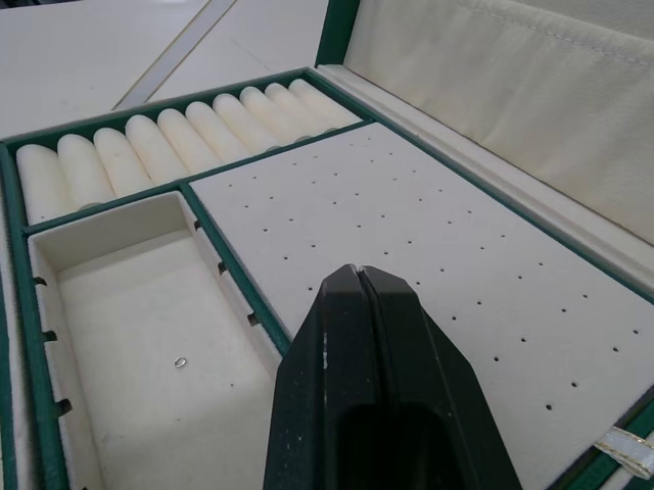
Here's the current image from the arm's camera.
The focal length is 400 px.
Could you estimate how far the perforated cream panel near (429, 245) is from the camera (cm)? 12.1 cm
Estimate the depth separation of the spot at pixel (418, 140) relative to the spot at pixel (304, 251). Report lengths in cm. 4.9 cm
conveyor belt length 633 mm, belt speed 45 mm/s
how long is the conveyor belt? The conveyor belt is 633 mm long.
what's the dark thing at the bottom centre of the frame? It's the black gripper, with its two fingers nearly closed.
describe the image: A black gripper is over an open green-trimmed jewelry box with a row of cream padded rolls, a panel full of small holes, and a compartment holding one tiny metal ring.
Which of the spot at pixel (214, 437) and the spot at pixel (551, 83) is at the greater distance from the camera? The spot at pixel (551, 83)
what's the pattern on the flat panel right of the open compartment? It has rows of small dark holes, many of them in pairs.
